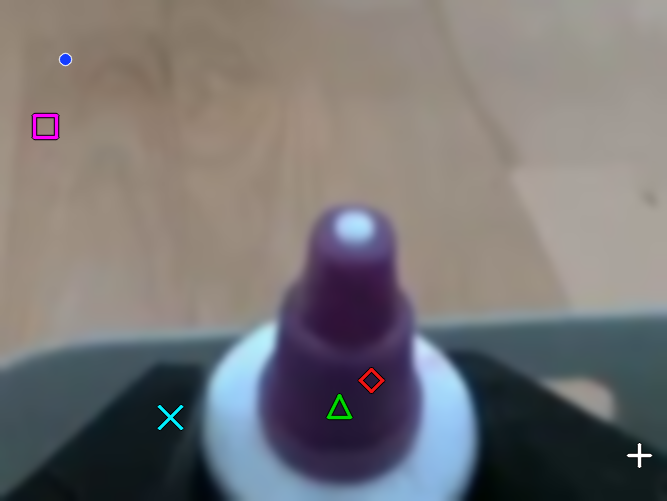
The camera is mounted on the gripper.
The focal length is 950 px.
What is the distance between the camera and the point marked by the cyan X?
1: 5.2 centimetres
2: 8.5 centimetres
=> 2
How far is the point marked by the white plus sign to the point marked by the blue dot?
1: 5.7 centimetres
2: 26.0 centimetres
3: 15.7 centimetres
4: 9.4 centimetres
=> 2
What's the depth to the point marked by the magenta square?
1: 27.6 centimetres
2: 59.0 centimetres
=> 1
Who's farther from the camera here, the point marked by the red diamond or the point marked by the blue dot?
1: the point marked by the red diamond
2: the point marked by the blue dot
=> 2
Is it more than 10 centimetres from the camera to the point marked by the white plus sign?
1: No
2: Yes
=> 1
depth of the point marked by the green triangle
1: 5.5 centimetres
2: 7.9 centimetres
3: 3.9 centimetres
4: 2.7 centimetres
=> 2
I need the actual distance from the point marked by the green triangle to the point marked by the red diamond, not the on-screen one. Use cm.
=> 0.4 centimetres
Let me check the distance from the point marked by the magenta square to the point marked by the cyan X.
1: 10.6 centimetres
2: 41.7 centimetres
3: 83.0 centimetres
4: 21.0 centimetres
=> 4
